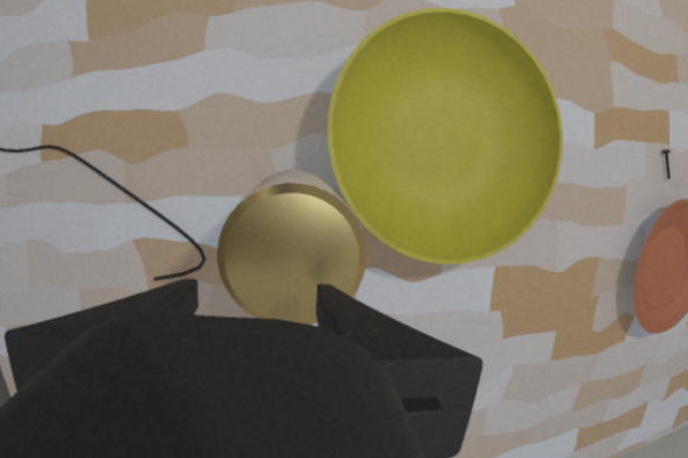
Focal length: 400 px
Operator: Looking at the image, how far left or right of the fingertips is the plate near (672, 266)?
(1) right by 419mm (2) left by 419mm
Robot: 1
Operator: Would the bolt remain out ahead of the end effector after it moves 90mm forward?
(1) Yes (2) No
Robot: 1
Operator: Needed: the hand-frame displacement taking the fingertips to the bowl near (445, 136).
(1) right by 125mm, down by 73mm and forward by 133mm (2) left by 125mm, up by 73mm and forward by 133mm (3) right by 125mm, up by 73mm and forward by 133mm (4) left by 125mm, down by 73mm and forward by 133mm
Robot: 3
Operator: Horizontal and vertical move so the jaws point at the bolt?
(1) right by 381mm and up by 73mm (2) left by 381mm and down by 73mm (3) left by 381mm and up by 73mm (4) right by 381mm and down by 73mm
Robot: 1
Operator: The can - right of the hand or not?
(1) No (2) Yes
Robot: 2
